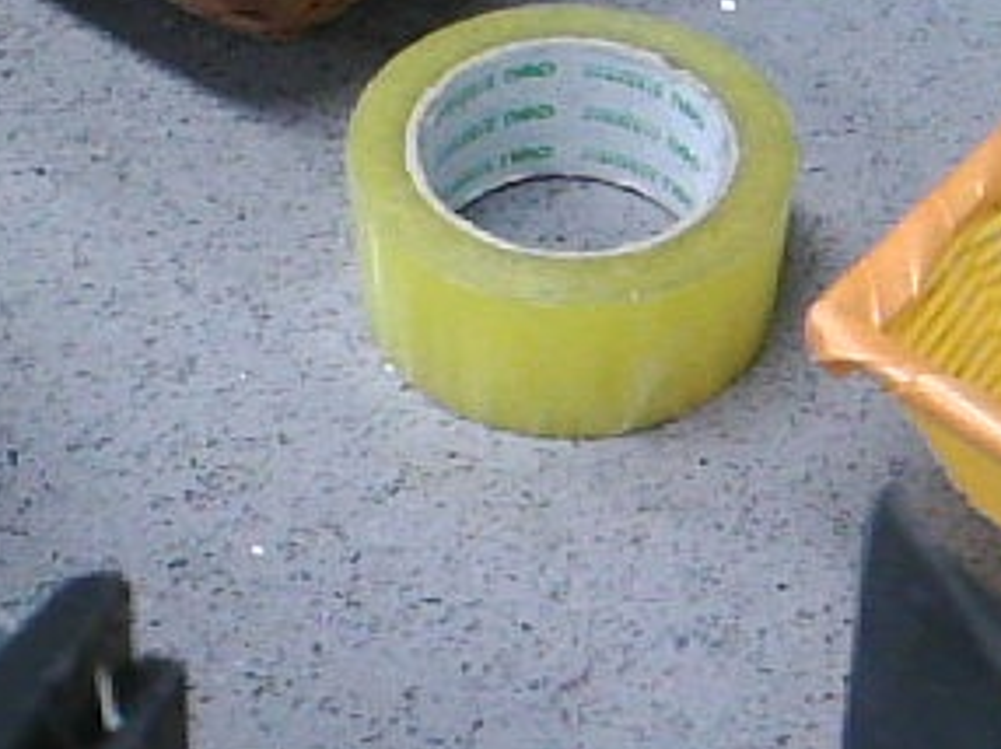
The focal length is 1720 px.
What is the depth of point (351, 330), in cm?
44.4
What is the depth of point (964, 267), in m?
0.360
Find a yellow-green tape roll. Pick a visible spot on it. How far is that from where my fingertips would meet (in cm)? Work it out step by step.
Where the fingertips would meet: pixel (516, 688), depth ~ 11.7 cm
Yellow-green tape roll: pixel (533, 341), depth ~ 39.5 cm
Ahead = object depth - fingertip depth = 39.5 - 11.7 = 27.8 cm
Right of the fingertips ~ 1.1 cm
Down from the fingertips ~ -0.3 cm
Total distance = sqrt(ahead**2 + right**2 + down**2) = sqrt(27.8**2 + 1.1**2 + (-0.3)**2) = 27.8 cm
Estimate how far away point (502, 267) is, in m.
0.392
